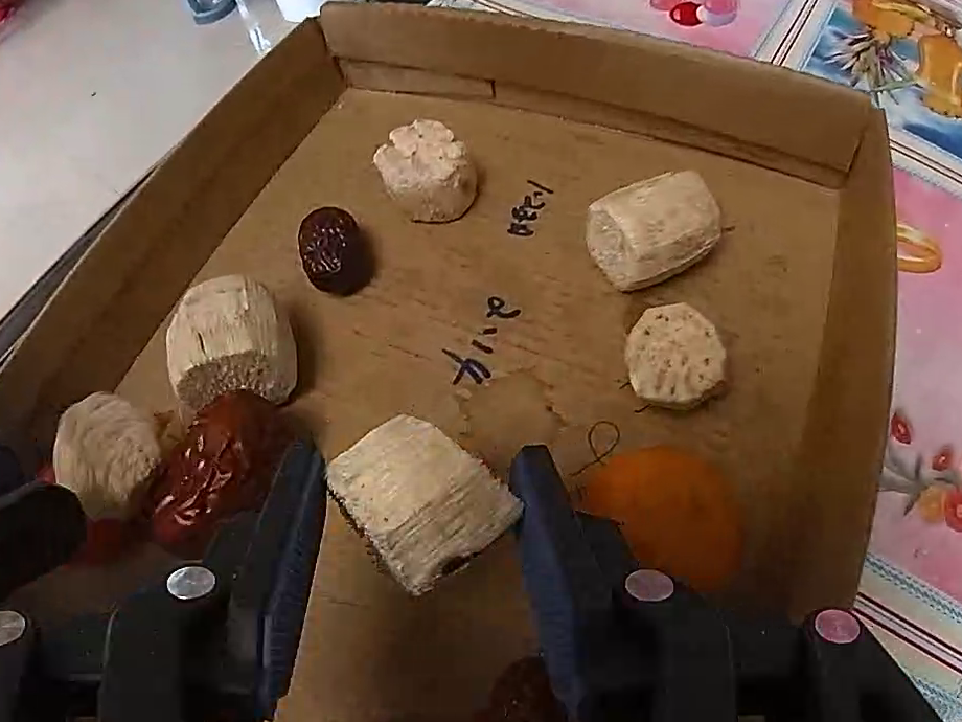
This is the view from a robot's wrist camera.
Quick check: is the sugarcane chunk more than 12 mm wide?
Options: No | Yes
Yes
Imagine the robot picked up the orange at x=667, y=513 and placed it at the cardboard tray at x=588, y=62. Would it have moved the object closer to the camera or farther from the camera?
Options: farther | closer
farther
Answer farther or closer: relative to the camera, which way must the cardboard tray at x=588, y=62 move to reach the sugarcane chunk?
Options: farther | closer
closer
